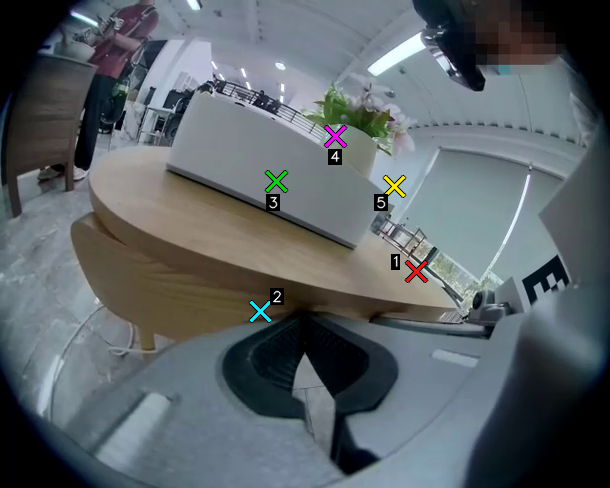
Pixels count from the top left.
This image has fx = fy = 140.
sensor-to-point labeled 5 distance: 104 inches
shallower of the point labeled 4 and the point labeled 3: The point labeled 3
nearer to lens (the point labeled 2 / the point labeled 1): The point labeled 2
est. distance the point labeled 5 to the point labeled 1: 117 inches
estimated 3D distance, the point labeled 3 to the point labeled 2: 5 inches
